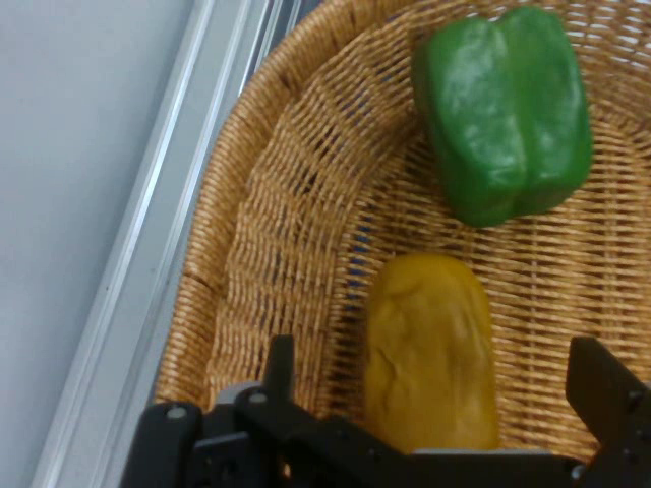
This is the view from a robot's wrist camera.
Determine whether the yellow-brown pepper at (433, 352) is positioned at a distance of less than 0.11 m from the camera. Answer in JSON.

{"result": false}

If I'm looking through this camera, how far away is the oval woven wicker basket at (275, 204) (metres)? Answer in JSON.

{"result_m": 0.275}

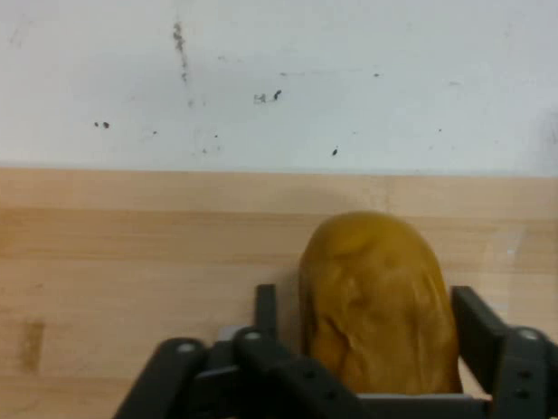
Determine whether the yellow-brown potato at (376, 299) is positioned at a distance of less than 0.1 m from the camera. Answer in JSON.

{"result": false}

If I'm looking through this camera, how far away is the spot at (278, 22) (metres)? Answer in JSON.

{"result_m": 0.278}

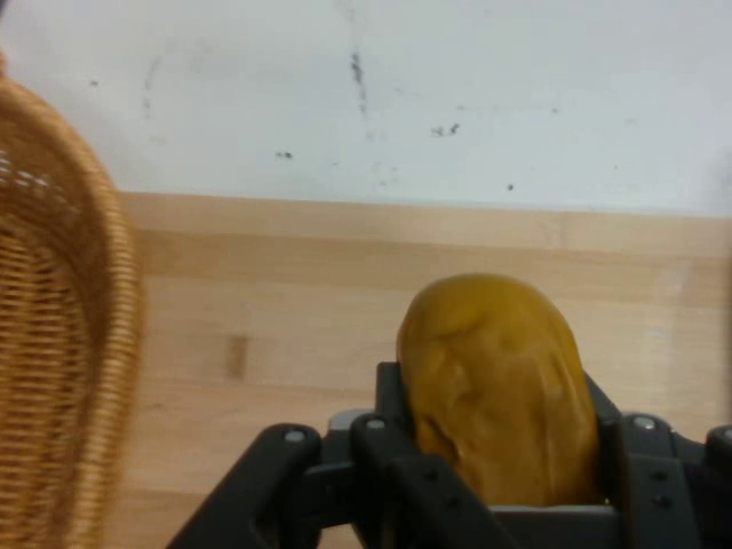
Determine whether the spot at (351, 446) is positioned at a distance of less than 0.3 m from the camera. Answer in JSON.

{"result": true}

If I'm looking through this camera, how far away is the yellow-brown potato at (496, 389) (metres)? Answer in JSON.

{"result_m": 0.142}

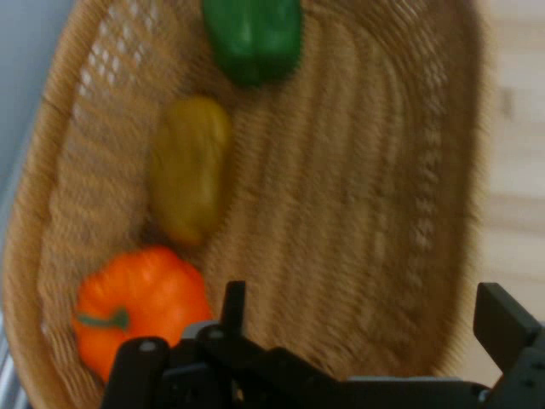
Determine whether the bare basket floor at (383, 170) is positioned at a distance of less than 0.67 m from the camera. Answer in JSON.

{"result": true}

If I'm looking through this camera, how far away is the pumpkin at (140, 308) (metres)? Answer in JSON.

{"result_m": 0.298}

